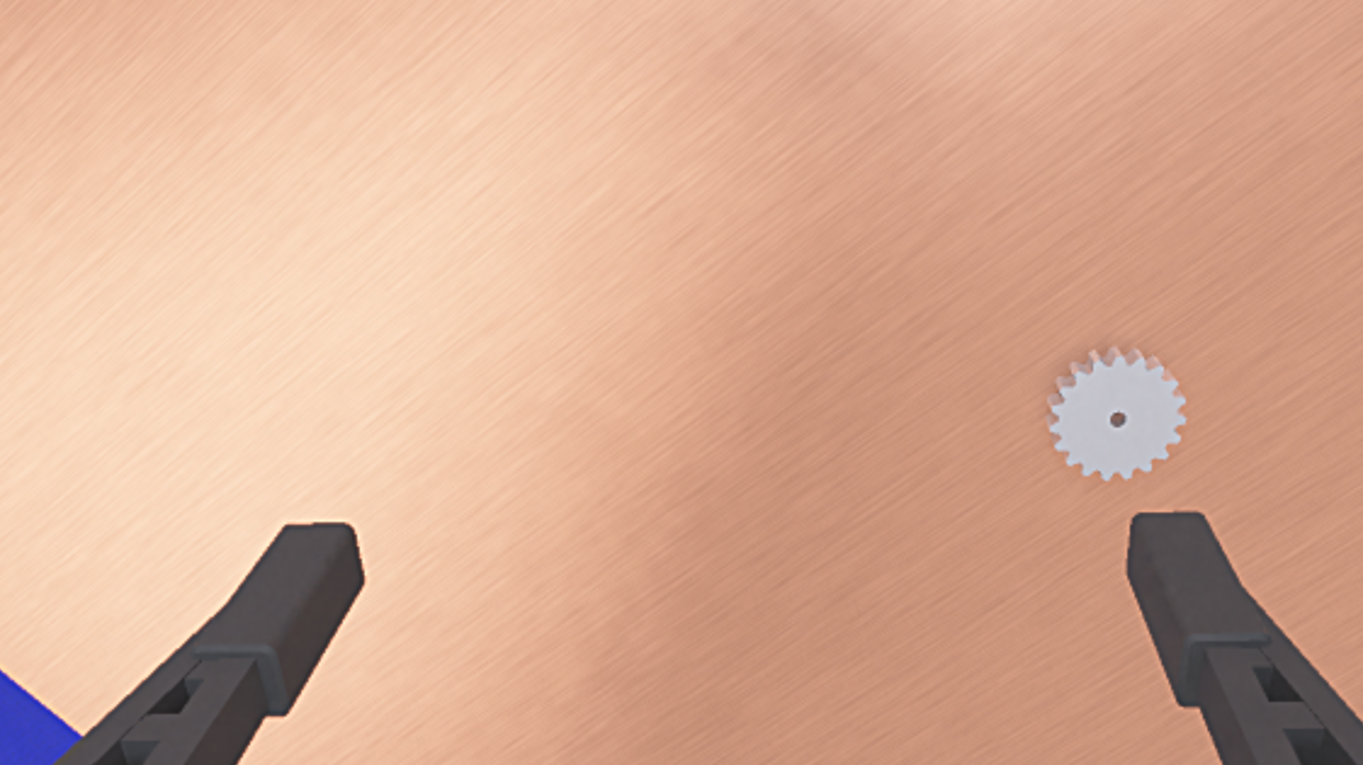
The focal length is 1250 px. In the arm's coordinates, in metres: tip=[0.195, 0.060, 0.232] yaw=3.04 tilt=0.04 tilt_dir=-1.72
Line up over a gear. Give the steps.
Gear: pixel (1123, 394)
Spot straight below the gripper: (793, 113)
Offset right in the picture ≈ 0.108 m
Offset up in the picture ≈ -0.094 m
Picture right, in the arm's axes = (cos(yaw), sin(yaw)) = (cos(3.04), sin(3.04)) = (-0.995, 0.101)
Picture up, in the arm's axes = (-sin(yaw), cos(yaw)) = (-0.101, -0.995)
Move = offset right × picture right + offset up × picture up = 0.108 × (-0.995, 0.101) + (-0.094) × (-0.101, -0.995) = (-0.098, 0.104) m
New position = tip + move = (0.195, 0.060) + (-0.098, 0.104) = (0.097, 0.164) m
Distance to move = √((-0.098)² + 0.104²) = 0.143 m
Lined up before moving (within 0.02 m)? 0.143 ≥ 0.02, so no
